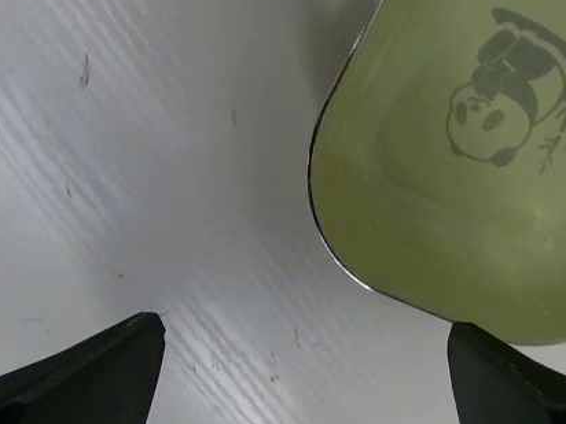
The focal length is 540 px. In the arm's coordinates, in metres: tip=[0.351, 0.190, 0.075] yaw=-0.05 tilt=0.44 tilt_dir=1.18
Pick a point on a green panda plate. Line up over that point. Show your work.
Green panda plate: pixel (539, 129)
Spot straight below the gripper: (283, 236)
Offset right in the picture ≈ 0.094 m
Offset up in the picture ≈ 0.039 m
Picture right, in the arm's axes = (cos(yaw), sin(yaw)) = (cos(-0.05), sin(-0.05)) = (0.999, -0.050)
Picture up, in the arm's axes = (-sin(yaw), cos(yaw)) = (0.050, 0.999)
Move = offset right × picture right + offset up × picture up = 0.094 × (0.999, -0.050) + 0.039 × (0.050, 0.999) = (0.096, 0.034) m
Target = tip + move = (0.351, 0.190) + (0.096, 0.034) = (0.447, 0.224) m
Length of the move = √(0.096² + 0.034²) = 0.102 m
Lined up to begin with (within 0.02 m)? 0.102 ≥ 0.02, so no
